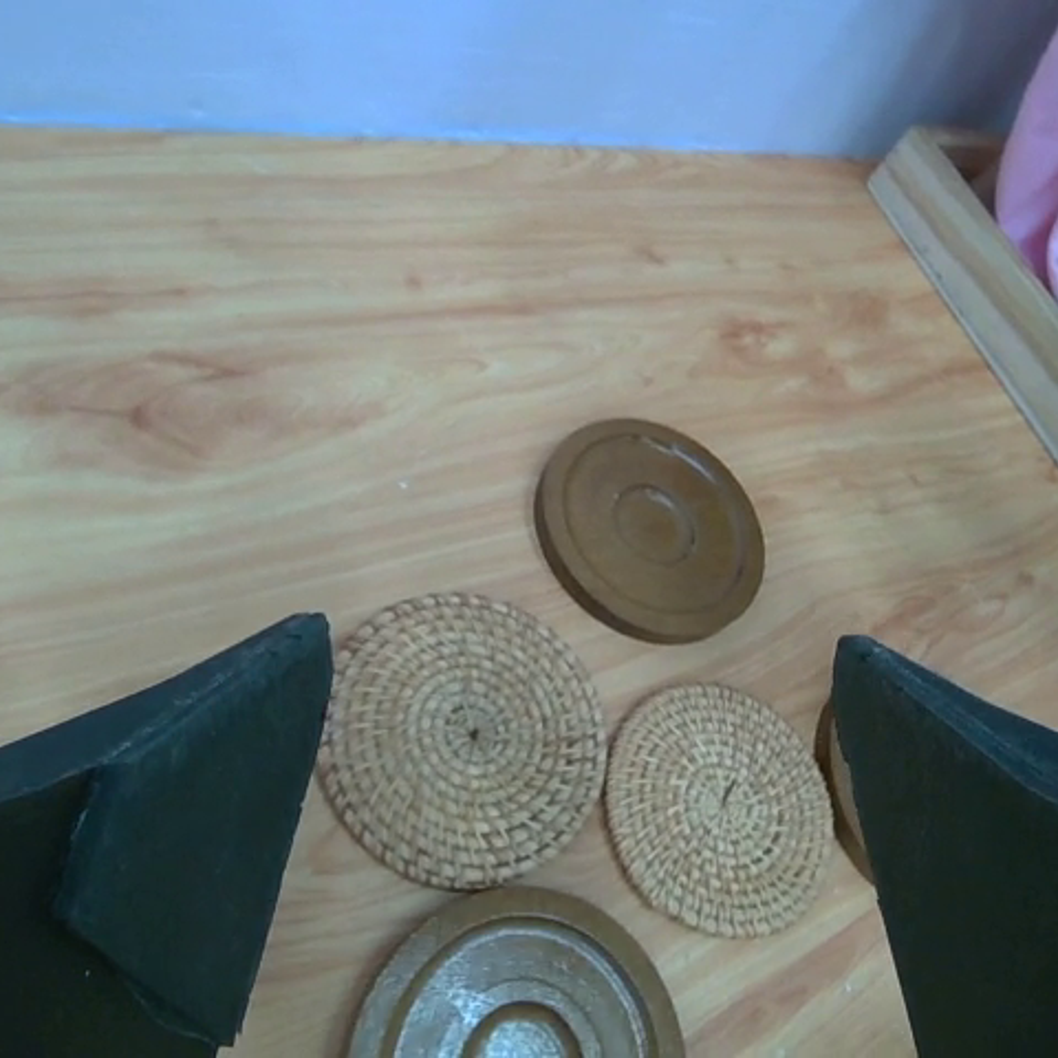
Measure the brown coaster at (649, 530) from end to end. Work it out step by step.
Real span ≈ 10.7 cm
Endpoints: (562, 445), (735, 618)
Span in the image = √((735 - 562)² + (618 - 445)²) = 245 px
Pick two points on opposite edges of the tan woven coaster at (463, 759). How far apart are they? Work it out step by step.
Real span ≈ 10.7 cm
Endpoints: (442, 887), (488, 600)
Span in the image = √((488 - 442)² + (887 - 600)²) = 291 px
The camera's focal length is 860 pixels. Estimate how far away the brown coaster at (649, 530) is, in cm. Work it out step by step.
Distance = focal length × real span / span in the image = 860 × 10.7 / 245 = 37.6 cm
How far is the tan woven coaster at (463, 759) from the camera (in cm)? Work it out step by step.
Distance = focal length × real span / span in the image = 860 × 10.7 / 291 = 31.6 cm
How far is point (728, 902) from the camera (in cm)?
31.9
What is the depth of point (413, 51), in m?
0.41
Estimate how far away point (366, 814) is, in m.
0.28
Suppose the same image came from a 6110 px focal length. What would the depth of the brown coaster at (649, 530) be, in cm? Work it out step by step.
Distance = focal length × real span / span in the image = 6110 × 10.7 / 245 = 266.8 cm
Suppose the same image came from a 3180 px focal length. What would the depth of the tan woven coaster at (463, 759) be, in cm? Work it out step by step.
Distance = focal length × real span / span in the image = 3180 × 10.7 / 291 = 116.9 cm
